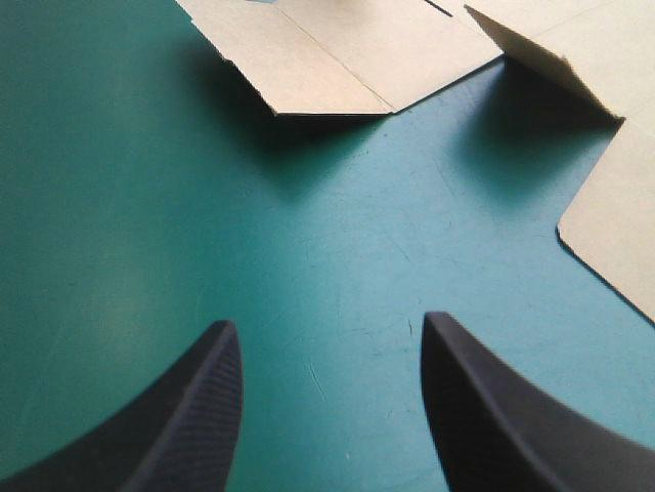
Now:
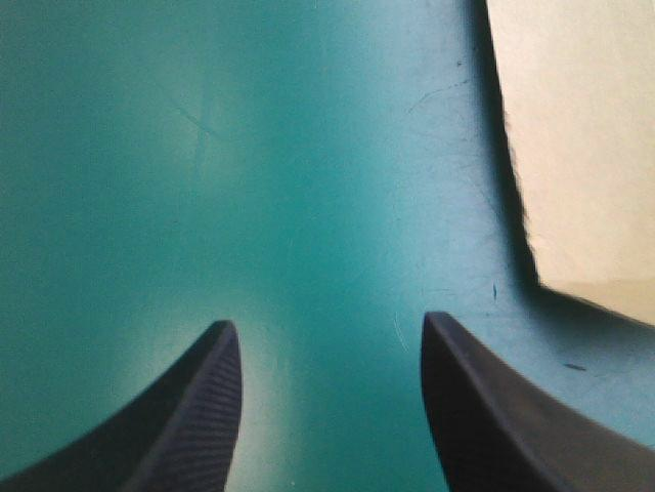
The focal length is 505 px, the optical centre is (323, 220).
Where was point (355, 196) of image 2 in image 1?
[268, 248]
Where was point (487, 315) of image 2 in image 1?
[405, 350]
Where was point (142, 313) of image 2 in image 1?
[17, 383]
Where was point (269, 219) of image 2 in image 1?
[178, 275]
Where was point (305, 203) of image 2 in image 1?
[217, 257]
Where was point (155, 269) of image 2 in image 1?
[40, 334]
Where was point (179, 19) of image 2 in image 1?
[103, 113]
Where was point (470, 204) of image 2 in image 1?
[379, 249]
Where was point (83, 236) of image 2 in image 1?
out of view
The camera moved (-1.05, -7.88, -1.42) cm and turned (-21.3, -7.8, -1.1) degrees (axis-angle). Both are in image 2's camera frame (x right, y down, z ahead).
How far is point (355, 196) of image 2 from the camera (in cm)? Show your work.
Same point in image 1: (268, 248)
Lens distortion: small
Corrected for the turn = (268, 248) rotated by (21.3, 7.8, 1.1) degrees = (338, 54)
Disparity in y = 54 − 196 = -142 px
Pixels from centre = 54 − 220 = -166 px
Depth = (focal length × move down − pixels from centre × move ahead) / disparity = (505 × (-7.88) − (-166) × (-1.42)) / (-142) = (-3979.4 − 235.72) / (-142) = -4215.12 / (-142) = 29.7 cm
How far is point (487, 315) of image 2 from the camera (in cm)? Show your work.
Same point in image 1: (405, 350)
Lens distortion: small
Corrected for the turn = (405, 350) rotated by (21.3, 7.8, 1.1) degrees = (475, 162)
Disparity in y = 162 − 315 = -153 px
Pixels from centre = 162 − 220 = -58 px
Depth = (focal length × move down − pixels from centre × move ahead) / disparity = (505 × (-7.88) − (-58) × (-1.42)) / (-153) = (-3979.4 − 82.36) / (-153) = -4061.76 / (-153) = 26.5 cm
